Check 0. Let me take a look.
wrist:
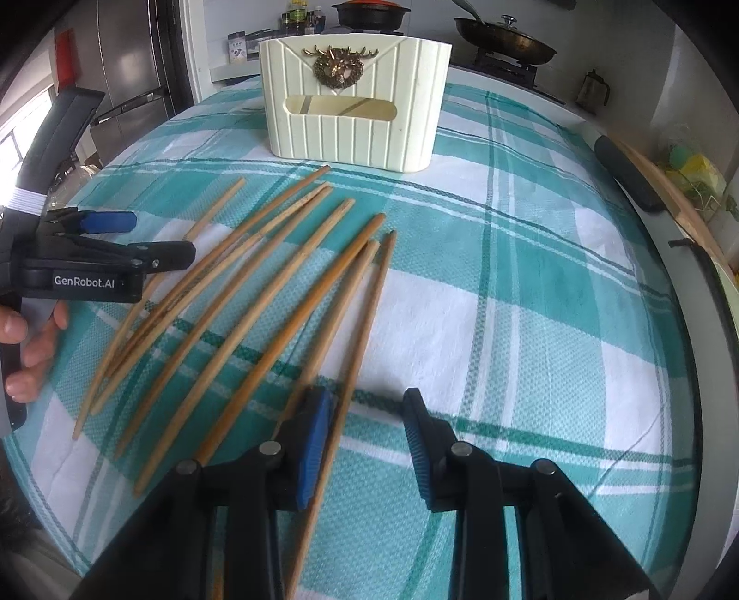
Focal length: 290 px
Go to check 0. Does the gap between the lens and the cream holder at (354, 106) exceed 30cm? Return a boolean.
False
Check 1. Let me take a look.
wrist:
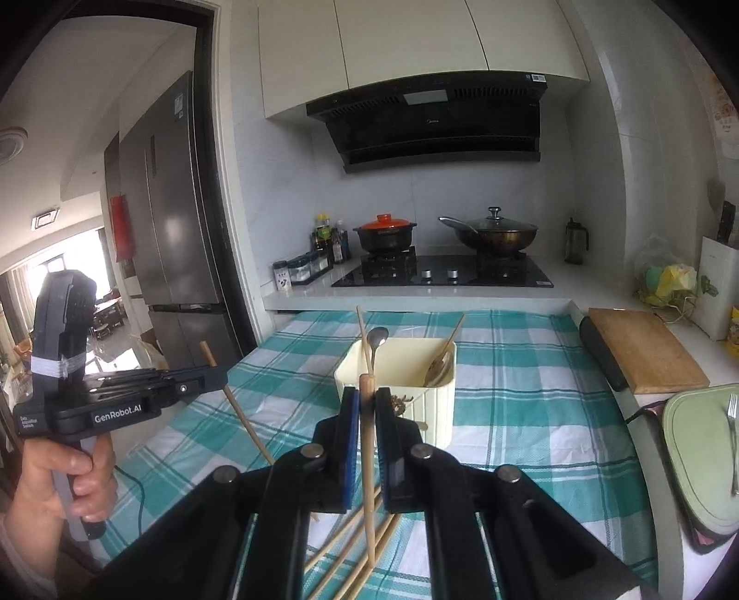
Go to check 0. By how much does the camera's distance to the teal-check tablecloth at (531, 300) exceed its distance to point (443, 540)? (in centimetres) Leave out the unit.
6.7
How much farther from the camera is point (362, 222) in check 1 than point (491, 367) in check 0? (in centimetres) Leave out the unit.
120.7
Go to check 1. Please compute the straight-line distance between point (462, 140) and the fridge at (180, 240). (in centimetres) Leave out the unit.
123.0
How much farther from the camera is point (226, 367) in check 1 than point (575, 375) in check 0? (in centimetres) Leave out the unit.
105.0
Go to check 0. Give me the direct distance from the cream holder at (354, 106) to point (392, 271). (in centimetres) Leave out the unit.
14.7
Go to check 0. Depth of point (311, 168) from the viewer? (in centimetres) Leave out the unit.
22.2
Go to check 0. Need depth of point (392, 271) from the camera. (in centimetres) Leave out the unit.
16.5
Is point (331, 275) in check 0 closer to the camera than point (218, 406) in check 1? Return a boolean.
True
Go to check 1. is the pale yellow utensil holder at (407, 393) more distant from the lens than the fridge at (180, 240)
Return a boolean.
False
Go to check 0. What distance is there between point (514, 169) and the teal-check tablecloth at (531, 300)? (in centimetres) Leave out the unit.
18.7
